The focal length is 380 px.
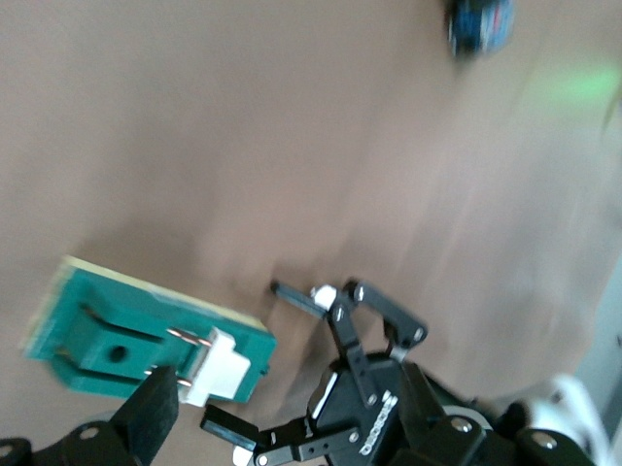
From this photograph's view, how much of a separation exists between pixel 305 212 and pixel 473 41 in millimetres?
174

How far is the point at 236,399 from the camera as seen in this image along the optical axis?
0.720ft

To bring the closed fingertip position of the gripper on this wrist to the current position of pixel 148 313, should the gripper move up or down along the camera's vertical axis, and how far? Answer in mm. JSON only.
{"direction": "up", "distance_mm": 24}

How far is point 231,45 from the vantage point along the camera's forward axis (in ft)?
0.662

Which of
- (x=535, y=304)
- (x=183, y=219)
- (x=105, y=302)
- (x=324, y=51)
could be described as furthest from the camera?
(x=535, y=304)

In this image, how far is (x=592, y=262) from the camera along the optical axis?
1.664ft

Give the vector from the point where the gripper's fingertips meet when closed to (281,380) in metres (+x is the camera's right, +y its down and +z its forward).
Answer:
(-0.013, 0.047, 0.110)

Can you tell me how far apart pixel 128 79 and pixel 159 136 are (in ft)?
0.097

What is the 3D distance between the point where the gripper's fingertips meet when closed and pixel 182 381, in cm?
6.0

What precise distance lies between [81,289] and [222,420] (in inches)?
4.69

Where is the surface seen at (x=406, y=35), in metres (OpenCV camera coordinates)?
(0.065, -0.139, 0.260)

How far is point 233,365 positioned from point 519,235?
33.3 centimetres

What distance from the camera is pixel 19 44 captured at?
6.20 inches

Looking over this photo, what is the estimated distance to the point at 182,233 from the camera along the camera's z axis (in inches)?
8.34

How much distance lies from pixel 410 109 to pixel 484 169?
4.29 inches

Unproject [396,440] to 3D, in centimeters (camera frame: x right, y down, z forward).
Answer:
(5.4, 13.4, 24.3)

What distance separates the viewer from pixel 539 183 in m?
0.394

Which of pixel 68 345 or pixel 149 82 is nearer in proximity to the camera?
pixel 68 345

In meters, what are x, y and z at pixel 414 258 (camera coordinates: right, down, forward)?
(0.086, 0.020, 0.318)

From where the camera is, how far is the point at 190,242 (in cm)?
21.5

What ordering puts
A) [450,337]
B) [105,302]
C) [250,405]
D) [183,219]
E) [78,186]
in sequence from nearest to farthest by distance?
[105,302] < [78,186] < [183,219] < [250,405] < [450,337]

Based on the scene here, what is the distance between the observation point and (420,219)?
1.019 feet

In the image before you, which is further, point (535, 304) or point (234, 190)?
point (535, 304)

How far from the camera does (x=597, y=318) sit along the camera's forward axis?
56.1 centimetres

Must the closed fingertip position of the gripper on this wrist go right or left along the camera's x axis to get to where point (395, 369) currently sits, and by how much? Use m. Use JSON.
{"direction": "right", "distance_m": 0.064}

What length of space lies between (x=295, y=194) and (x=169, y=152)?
8.1 centimetres
